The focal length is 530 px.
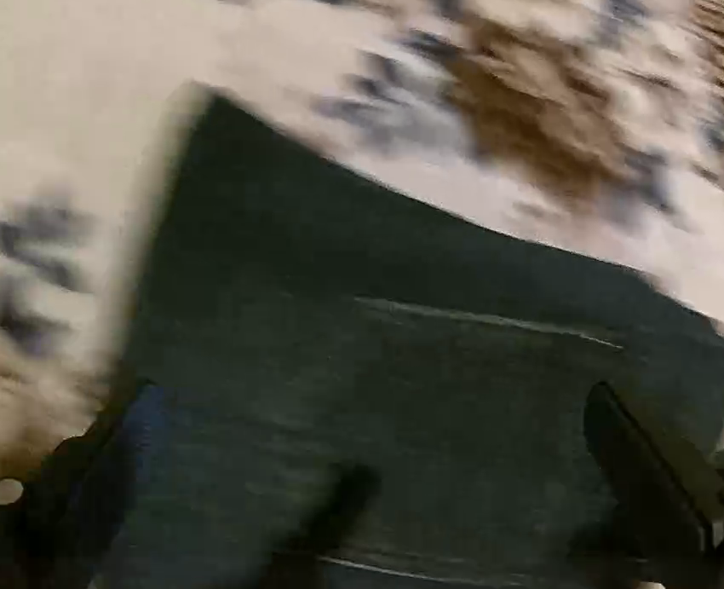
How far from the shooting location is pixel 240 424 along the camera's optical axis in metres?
0.209

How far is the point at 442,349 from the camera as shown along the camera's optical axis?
24.5cm

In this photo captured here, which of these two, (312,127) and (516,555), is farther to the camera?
(312,127)

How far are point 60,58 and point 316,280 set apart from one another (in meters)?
0.183

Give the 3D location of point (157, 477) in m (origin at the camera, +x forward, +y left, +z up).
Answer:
(0.192, 0.082, -0.076)

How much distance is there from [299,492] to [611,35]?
429 mm

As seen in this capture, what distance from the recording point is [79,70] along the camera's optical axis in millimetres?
227

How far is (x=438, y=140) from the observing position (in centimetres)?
29.2

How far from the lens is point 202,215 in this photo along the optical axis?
0.230 metres

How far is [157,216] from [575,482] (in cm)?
24.3

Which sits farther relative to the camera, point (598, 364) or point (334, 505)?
point (598, 364)

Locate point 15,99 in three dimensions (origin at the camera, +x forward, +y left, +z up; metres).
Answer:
(0.212, 0.180, 0.093)

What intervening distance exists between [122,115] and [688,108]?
46.3cm

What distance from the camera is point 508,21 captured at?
0.338 meters

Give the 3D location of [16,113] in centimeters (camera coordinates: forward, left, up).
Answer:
(21.1, 17.6, 8.5)

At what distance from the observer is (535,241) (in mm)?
295

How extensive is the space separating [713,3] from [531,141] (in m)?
0.532

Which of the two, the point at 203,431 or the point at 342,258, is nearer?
the point at 203,431

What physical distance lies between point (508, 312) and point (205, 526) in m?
0.177

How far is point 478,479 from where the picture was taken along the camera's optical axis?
9.10 inches

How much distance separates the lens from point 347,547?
206 mm
